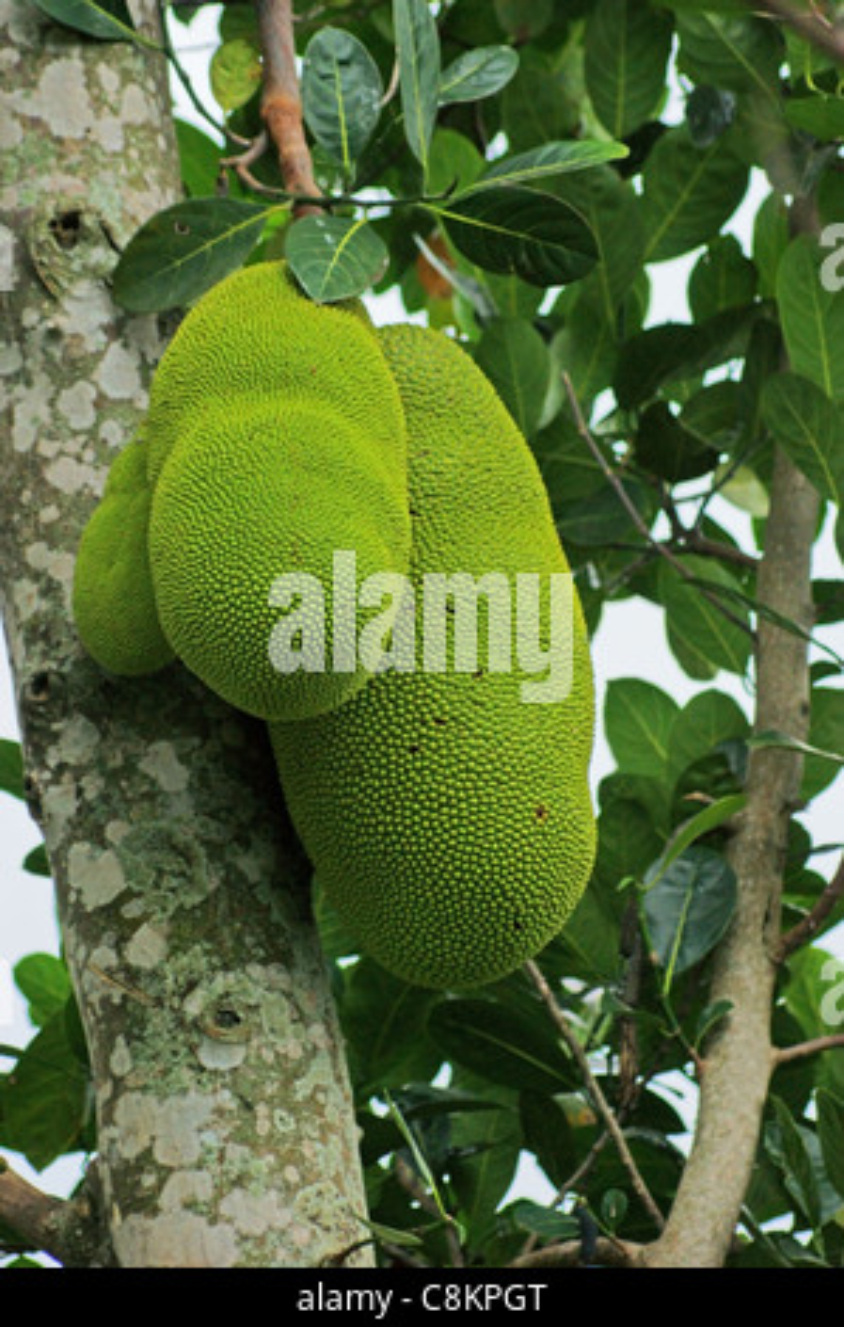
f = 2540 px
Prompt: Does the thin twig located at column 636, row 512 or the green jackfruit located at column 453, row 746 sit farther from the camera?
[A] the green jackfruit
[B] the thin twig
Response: B

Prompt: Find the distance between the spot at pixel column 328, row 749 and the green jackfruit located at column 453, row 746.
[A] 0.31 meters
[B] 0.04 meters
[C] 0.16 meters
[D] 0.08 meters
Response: D

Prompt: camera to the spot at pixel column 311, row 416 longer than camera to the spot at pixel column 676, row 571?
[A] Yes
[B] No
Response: B

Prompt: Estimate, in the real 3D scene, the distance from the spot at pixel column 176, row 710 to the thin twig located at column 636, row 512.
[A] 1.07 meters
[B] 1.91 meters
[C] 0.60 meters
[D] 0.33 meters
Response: C

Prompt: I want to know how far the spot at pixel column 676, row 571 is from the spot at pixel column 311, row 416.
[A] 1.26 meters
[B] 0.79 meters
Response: B

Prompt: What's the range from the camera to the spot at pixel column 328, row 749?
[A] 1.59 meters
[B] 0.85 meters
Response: A

